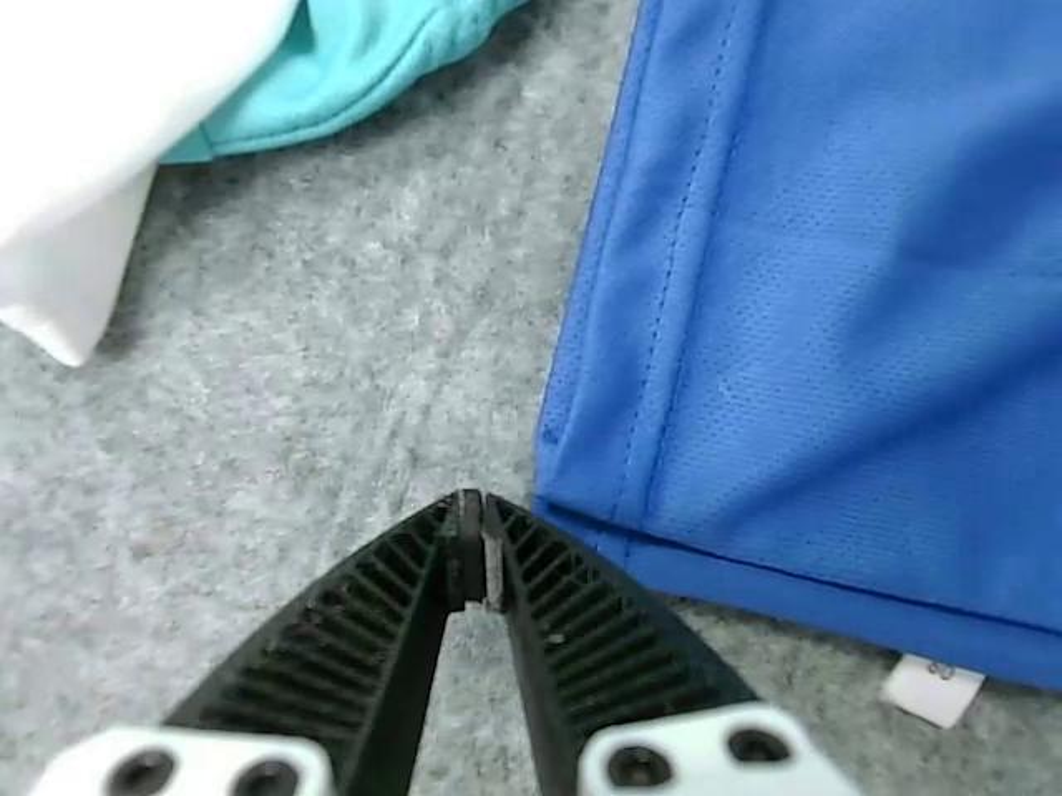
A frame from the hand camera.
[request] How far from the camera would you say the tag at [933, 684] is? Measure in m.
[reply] 0.134 m
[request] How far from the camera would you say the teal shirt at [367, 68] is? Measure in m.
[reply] 0.130 m
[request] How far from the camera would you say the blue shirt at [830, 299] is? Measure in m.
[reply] 0.129 m
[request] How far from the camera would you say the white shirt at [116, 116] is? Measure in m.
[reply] 0.122 m
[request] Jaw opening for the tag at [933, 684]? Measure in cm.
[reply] 1.5 cm
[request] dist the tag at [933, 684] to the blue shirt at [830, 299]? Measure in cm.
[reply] 7.0 cm
